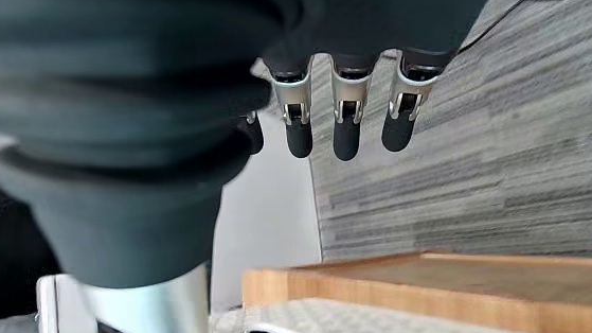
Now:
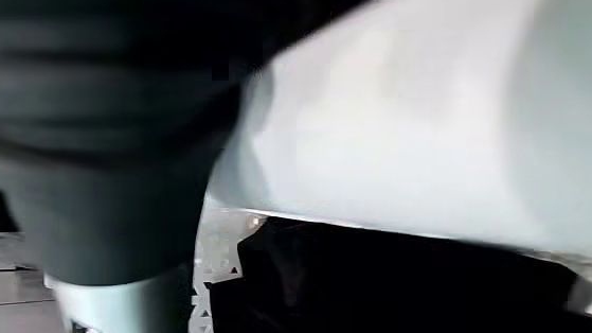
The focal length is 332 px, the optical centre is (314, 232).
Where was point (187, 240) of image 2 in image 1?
on the gripper
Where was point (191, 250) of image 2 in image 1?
on the gripper
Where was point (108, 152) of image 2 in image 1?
on the gripper
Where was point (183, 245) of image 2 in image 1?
on the gripper
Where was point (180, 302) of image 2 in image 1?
on the gripper
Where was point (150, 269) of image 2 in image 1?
on the gripper
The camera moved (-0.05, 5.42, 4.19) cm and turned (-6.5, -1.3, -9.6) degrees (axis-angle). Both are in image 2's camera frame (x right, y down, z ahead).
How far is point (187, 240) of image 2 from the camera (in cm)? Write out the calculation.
In image 1: it moves with the camera, so can't triangulate
Depth ≈ 6.0 cm
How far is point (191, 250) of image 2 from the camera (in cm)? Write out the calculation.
In image 1: it moves with the camera, so can't triangulate
Depth ≈ 6.2 cm
